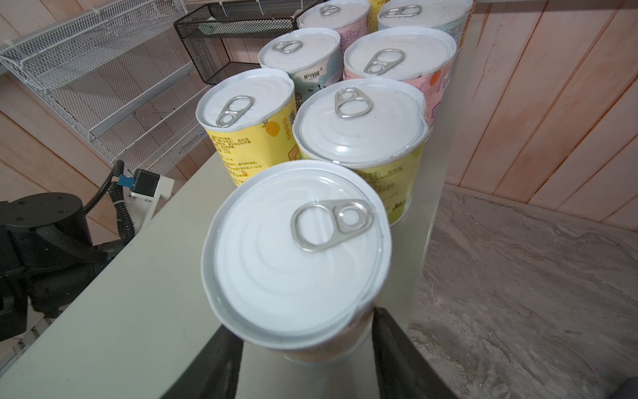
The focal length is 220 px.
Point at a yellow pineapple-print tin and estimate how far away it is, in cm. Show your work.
Pixel: (247, 111)
Endpoints: (213, 141), (294, 103)
Size in the image = √((294 - 213)² + (141 - 103)²) = 89 px
Physical size ≈ 6.1 cm
Distance = focal length · physical size / size in the image = 220 · 6.1 / 89 = 15.1 cm
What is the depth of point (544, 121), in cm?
40.7
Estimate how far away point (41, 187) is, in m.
0.508
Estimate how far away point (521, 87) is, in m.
0.393
